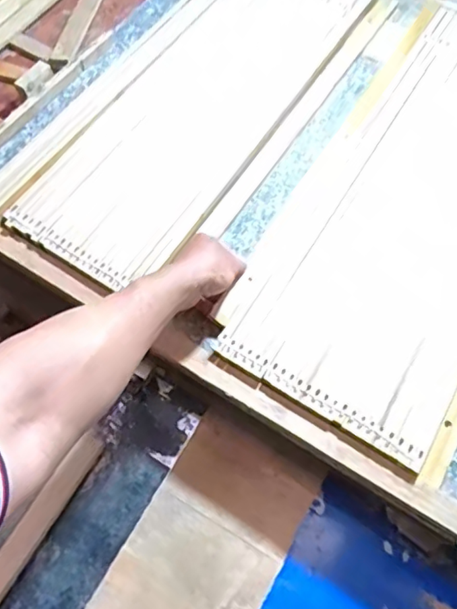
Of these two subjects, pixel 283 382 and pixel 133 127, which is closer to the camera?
pixel 283 382

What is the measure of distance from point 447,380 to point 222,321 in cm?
25.6

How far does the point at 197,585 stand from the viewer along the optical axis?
608 mm

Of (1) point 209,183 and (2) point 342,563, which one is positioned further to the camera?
(1) point 209,183

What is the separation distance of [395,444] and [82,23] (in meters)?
0.830

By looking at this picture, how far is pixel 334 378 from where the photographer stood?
592mm

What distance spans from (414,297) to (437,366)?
8.6cm

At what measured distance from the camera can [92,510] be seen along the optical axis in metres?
0.641

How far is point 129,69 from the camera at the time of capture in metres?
0.806

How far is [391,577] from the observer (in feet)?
2.021

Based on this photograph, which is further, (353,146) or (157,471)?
(353,146)

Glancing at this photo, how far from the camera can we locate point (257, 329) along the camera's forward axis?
24.31 inches

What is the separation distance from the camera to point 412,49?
835 millimetres

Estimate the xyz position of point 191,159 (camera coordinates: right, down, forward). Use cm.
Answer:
(-5.1, -20.0, 73.8)

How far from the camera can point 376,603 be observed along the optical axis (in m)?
0.605

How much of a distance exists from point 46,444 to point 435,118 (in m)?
0.685

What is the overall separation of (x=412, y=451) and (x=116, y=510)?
13.63 inches

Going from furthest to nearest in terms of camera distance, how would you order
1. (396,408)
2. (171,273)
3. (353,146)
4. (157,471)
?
1. (353,146)
2. (157,471)
3. (396,408)
4. (171,273)

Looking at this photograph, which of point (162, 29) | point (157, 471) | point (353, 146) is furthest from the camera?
point (162, 29)

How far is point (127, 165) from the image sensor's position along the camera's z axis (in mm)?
722

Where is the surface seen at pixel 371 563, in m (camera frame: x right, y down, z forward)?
(0.163, 0.295, 0.622)

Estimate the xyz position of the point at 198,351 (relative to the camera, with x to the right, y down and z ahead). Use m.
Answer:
(-0.035, 0.054, 0.625)

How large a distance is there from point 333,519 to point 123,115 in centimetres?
60.5
